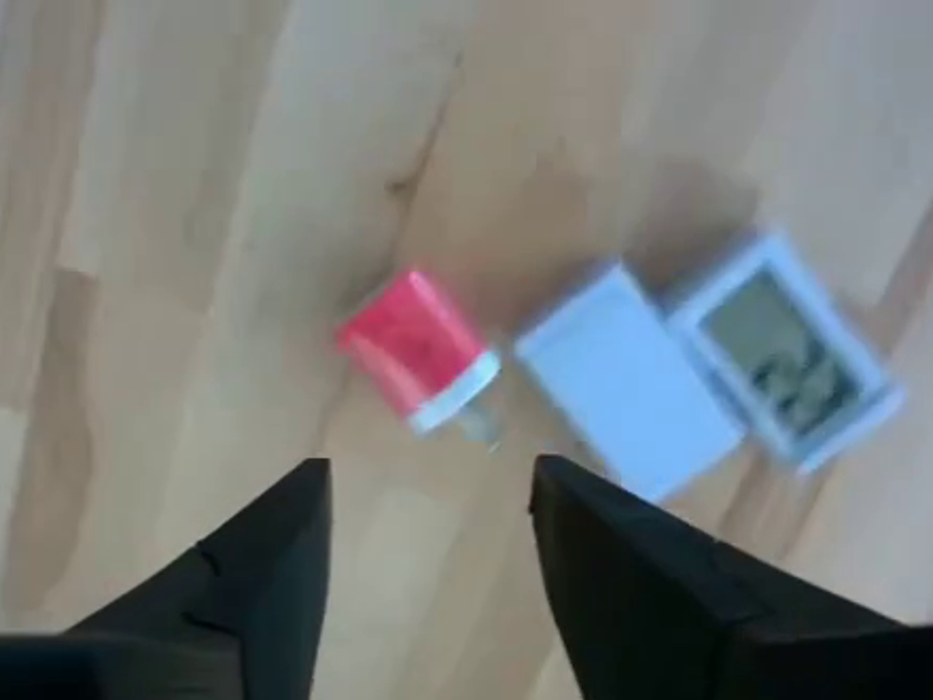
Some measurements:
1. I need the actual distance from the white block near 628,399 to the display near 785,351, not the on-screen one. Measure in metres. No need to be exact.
approx. 0.04 metres
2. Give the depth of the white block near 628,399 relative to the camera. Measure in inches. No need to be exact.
approx. 7 inches
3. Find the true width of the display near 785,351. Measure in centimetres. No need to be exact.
approx. 4 centimetres
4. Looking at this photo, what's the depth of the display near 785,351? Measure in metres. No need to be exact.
approx. 0.18 metres
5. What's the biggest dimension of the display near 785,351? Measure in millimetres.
approx. 64 millimetres
